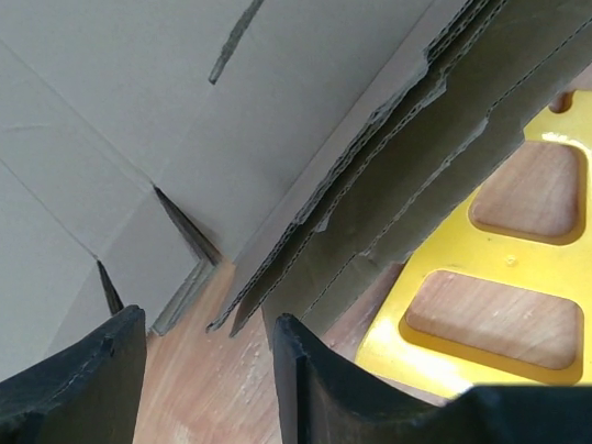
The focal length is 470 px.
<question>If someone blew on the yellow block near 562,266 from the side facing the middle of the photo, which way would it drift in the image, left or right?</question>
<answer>right</answer>
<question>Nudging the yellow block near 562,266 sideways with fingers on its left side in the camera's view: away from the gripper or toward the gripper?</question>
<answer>away from the gripper</answer>
